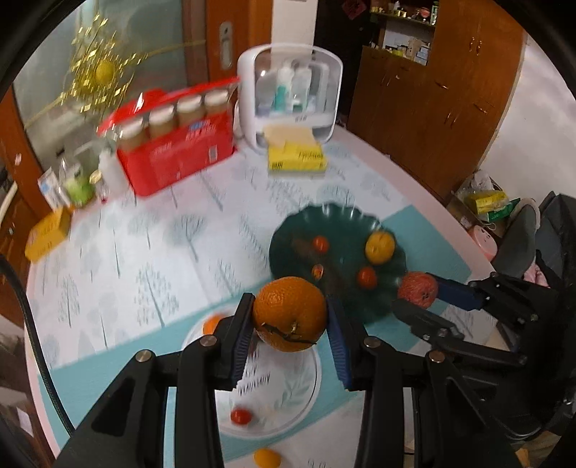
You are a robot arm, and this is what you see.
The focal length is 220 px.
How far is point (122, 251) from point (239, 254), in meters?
~0.251 metres
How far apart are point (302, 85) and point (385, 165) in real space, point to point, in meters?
~0.331 metres
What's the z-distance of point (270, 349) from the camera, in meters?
~0.284 metres
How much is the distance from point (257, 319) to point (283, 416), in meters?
~0.232 metres
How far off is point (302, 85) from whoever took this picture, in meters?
~0.498 metres
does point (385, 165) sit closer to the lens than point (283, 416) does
no
